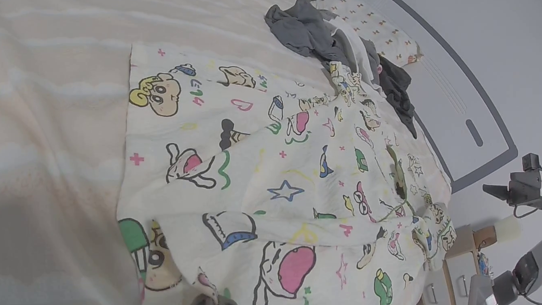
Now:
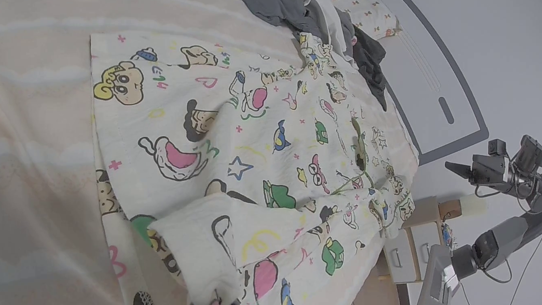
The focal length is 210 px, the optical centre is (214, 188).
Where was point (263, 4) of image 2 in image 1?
[292, 35]
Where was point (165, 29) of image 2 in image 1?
[203, 55]
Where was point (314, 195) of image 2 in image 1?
[361, 224]
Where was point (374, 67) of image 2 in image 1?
[401, 94]
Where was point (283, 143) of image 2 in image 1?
[326, 171]
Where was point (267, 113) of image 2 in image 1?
[310, 138]
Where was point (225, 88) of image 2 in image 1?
[263, 112]
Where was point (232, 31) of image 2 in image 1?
[266, 60]
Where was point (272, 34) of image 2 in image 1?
[303, 64]
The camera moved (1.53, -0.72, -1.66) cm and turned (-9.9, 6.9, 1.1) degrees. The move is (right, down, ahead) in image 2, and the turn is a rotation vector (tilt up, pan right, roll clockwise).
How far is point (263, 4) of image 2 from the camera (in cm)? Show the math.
Same point in image 1: (292, 35)
Lens distortion: too large to triangulate
Estimated depth ≈ 33.6 cm
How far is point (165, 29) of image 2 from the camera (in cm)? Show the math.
Same point in image 1: (203, 55)
Lens distortion: too large to triangulate
Estimated depth ≈ 20.6 cm
